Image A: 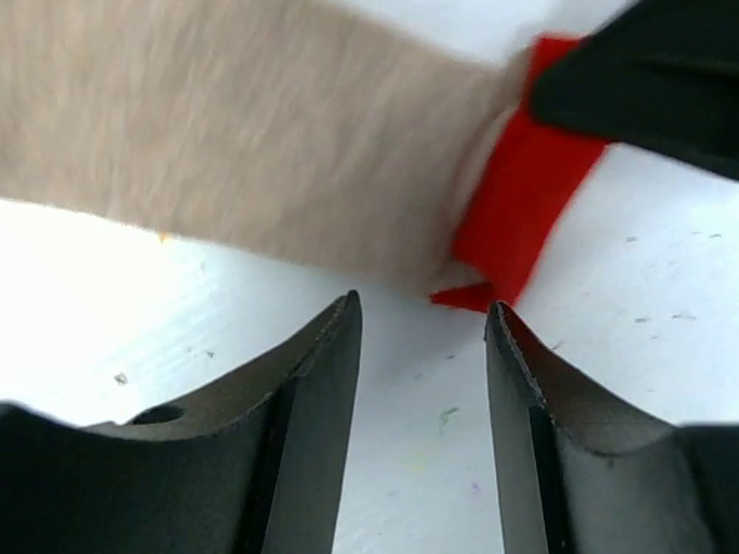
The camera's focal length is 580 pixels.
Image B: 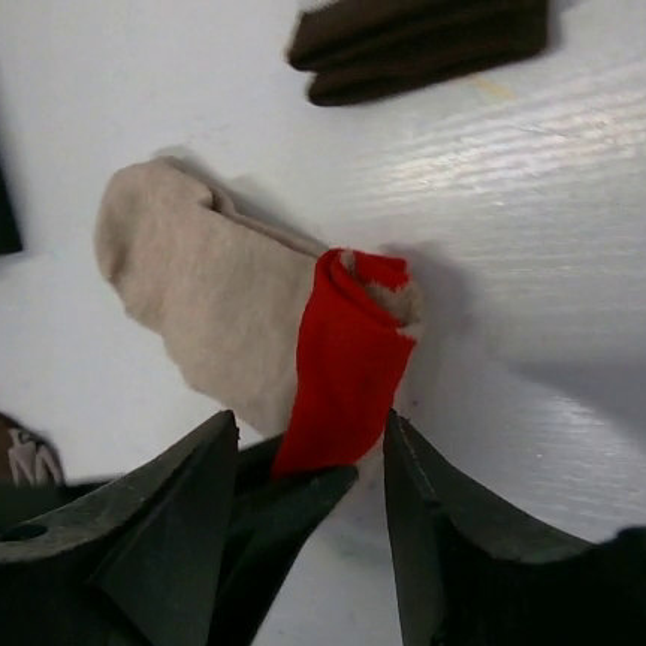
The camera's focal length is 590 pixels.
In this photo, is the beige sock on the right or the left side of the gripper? Left
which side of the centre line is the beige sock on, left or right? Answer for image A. Left
